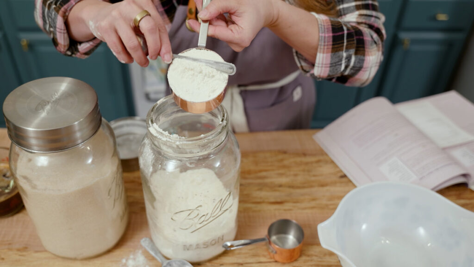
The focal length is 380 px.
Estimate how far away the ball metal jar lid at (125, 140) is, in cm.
87.8
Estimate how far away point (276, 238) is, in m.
0.731
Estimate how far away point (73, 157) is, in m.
0.594
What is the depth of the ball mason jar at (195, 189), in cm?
63.7
